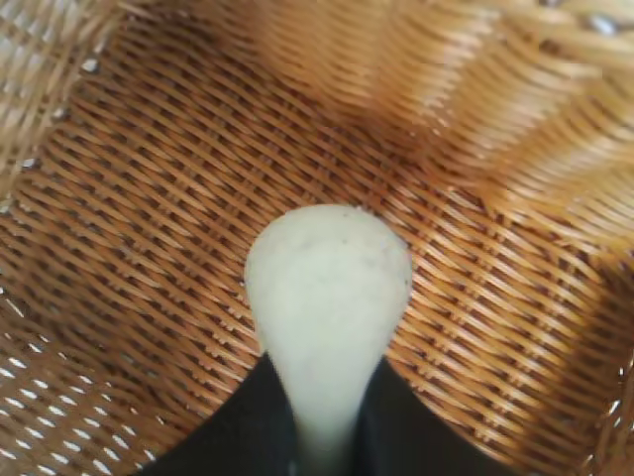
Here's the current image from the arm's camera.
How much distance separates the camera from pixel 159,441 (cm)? 17.5 centimeters
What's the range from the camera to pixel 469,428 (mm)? 172 millimeters
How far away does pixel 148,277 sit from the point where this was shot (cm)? 18.3 centimeters
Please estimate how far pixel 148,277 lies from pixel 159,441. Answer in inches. 2.2 inches
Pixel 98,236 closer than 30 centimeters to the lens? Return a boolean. true
